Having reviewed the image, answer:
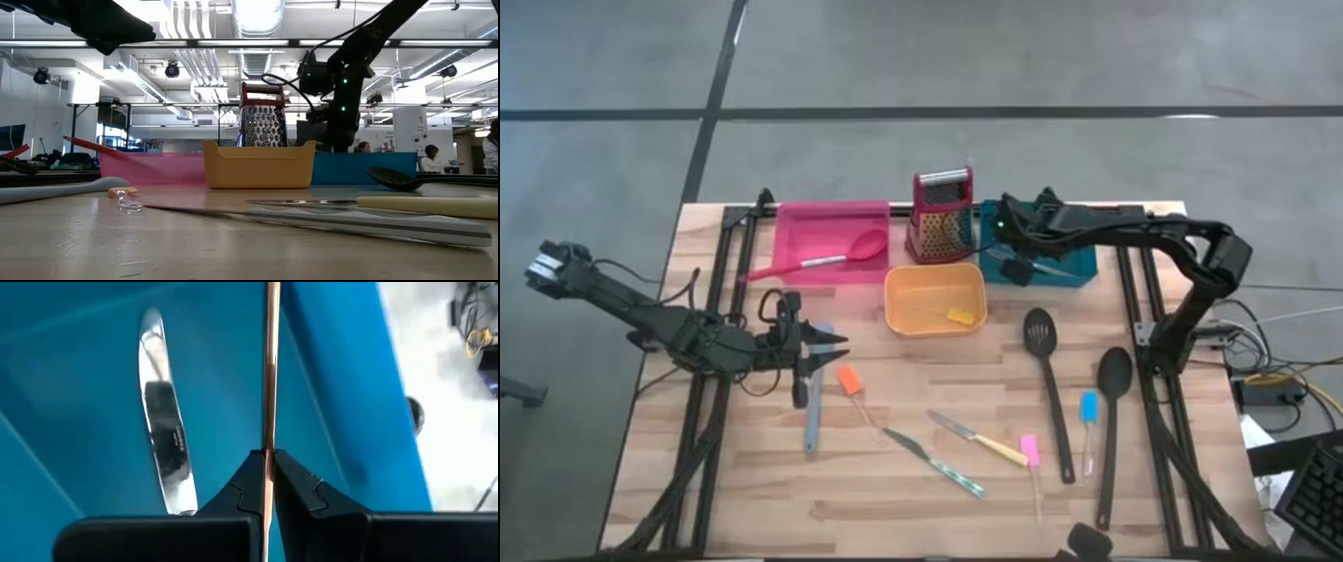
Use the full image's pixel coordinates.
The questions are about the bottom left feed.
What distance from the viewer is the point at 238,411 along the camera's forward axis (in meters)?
0.17

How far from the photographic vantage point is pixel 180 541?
0.118 feet

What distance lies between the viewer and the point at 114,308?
0.419 ft

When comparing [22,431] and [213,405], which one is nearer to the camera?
[22,431]

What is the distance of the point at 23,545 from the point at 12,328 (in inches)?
3.92

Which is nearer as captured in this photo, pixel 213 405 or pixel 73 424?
pixel 73 424

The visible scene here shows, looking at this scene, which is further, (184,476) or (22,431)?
(184,476)

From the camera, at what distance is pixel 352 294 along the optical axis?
139mm

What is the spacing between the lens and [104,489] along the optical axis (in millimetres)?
132

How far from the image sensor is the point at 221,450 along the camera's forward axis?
161mm

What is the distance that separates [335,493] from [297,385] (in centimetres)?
12.8

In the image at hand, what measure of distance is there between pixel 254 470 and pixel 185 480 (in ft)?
0.26

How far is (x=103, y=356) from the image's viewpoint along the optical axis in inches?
5.02

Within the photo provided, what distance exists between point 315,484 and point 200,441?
0.10 meters

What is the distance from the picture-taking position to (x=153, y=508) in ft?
0.47

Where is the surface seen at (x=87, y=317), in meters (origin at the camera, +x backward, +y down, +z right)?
(-0.123, -0.050, -0.078)

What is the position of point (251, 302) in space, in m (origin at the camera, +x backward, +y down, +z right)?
(-0.164, -0.076, 0.003)
